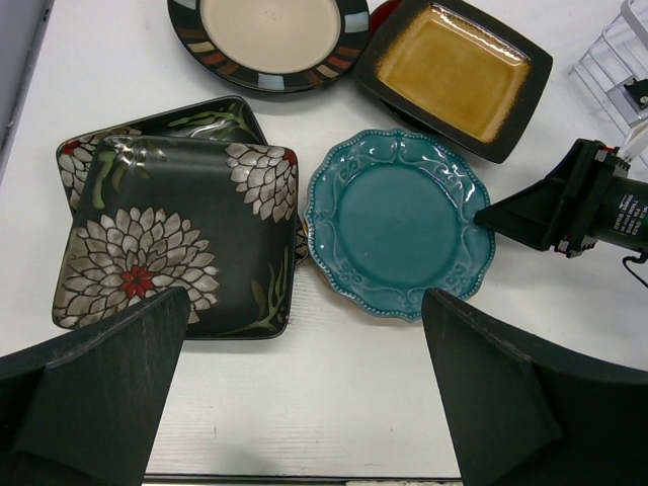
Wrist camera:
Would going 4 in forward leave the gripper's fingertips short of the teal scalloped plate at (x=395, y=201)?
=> yes
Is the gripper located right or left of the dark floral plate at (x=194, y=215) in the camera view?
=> right
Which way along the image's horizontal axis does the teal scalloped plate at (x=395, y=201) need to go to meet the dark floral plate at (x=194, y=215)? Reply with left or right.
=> left
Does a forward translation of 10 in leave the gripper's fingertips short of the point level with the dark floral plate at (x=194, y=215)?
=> no
